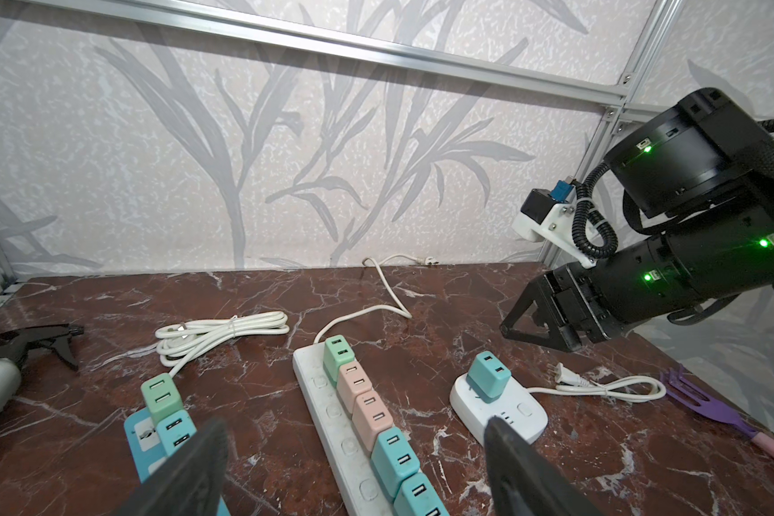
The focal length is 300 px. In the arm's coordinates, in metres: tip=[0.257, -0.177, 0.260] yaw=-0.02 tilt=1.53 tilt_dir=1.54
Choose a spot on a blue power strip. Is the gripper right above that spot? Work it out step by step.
Blue power strip: pixel (145, 443)
Spot straight below the gripper: below the image
Error right in the image ≈ -0.174 m
Error up in the image ≈ 0.125 m
Image right, in the arm's axes = (cos(yaw), sin(yaw)) = (cos(-0.02), sin(-0.02)) = (1.000, -0.020)
Image up, in the arm's axes = (-sin(yaw), cos(yaw)) = (0.020, 1.000)
Move = error right * image right + error up * image up = -0.174 * (1.000, -0.020) + 0.125 * (0.020, 1.000) = (-0.171, 0.128) m
Target = tip + move = (0.257, -0.177) + (-0.171, 0.128) = (0.086, -0.049) m
Distance to move = sqrt((-0.171)^2 + 0.128^2) = 0.214 m
Lined up (within 0.02 m)? 0.214 >= 0.02, so no
